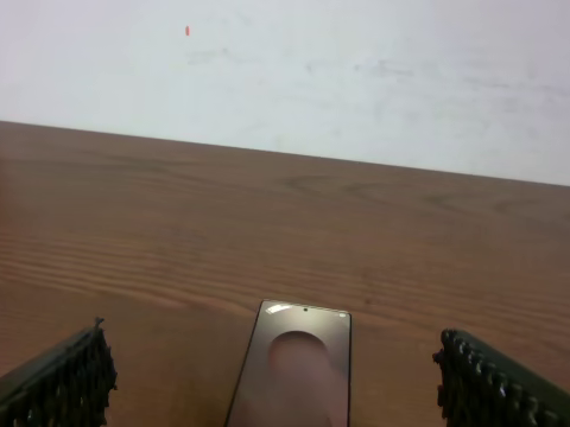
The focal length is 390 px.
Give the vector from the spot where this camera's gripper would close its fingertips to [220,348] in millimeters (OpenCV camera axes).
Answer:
(-48, 68, 196)

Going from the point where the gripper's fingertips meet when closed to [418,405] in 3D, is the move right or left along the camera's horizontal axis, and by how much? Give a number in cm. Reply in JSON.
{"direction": "right", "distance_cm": 9.4}

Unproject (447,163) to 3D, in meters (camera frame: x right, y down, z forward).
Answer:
(0.257, -0.080, 0.610)

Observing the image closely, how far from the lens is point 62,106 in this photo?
59.9 cm

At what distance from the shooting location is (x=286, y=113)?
580 mm

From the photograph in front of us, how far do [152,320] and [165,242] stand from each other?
105mm

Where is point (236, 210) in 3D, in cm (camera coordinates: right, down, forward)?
(-5.7, -0.3, 45.8)

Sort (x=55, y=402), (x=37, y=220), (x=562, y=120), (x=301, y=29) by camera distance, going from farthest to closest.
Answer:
(x=562, y=120) > (x=301, y=29) > (x=37, y=220) > (x=55, y=402)

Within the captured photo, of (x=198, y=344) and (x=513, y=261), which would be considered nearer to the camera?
(x=198, y=344)

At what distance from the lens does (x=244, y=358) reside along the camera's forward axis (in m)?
0.28

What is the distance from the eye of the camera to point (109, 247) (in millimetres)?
381

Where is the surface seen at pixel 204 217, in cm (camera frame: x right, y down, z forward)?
(-9.1, 0.5, 44.1)

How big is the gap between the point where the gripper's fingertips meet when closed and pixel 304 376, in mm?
200

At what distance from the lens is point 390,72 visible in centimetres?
54.3

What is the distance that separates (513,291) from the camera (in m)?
0.38

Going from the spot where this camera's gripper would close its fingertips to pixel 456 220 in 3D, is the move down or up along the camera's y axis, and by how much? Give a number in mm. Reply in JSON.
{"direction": "up", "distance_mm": 26}

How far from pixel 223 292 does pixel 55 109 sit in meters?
0.47

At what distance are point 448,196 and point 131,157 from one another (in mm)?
454

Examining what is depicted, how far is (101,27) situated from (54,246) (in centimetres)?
33.1

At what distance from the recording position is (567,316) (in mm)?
352

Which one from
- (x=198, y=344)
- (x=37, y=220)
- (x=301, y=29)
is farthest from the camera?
(x=301, y=29)

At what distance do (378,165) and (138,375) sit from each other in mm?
463

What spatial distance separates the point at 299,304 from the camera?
337 millimetres

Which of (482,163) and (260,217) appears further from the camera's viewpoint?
(482,163)

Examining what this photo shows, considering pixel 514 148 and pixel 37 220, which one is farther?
pixel 514 148

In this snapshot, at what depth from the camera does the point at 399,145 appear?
0.60 m

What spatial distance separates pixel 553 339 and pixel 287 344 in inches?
8.98
